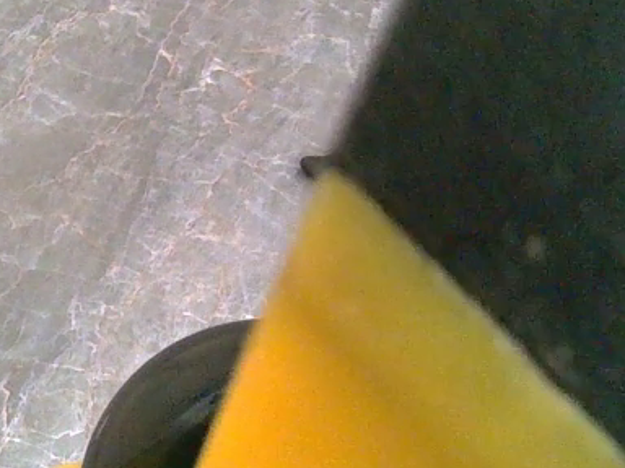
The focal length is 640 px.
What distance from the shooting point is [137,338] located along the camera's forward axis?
0.975 feet

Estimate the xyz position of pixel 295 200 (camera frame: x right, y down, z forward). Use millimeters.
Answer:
(-10, -18, 355)

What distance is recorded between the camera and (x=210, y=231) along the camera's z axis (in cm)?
33.3

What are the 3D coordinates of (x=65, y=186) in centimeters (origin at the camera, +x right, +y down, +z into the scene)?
(-12.8, -2.5, 32.3)

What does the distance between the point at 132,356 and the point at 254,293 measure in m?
0.069

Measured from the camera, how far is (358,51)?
16.43 inches

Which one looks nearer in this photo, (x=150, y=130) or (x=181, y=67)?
(x=150, y=130)

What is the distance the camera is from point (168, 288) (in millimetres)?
312

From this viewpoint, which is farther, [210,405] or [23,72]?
[23,72]

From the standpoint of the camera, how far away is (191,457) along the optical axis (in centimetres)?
7.1

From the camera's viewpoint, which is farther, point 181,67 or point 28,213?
point 181,67

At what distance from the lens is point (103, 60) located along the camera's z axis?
364mm

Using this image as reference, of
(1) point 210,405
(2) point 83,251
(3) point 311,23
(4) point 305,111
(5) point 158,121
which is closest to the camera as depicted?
(1) point 210,405

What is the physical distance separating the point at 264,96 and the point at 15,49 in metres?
0.145

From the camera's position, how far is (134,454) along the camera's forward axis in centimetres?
7.2

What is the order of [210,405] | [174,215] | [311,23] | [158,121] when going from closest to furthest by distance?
[210,405] < [174,215] < [158,121] < [311,23]

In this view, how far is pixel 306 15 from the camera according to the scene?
1.380 ft

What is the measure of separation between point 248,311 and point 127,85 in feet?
0.493

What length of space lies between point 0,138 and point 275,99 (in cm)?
15.6

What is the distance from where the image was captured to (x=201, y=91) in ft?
1.220

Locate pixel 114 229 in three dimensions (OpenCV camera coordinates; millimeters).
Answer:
(-101, -2, 319)

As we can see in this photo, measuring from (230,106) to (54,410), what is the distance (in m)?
0.194
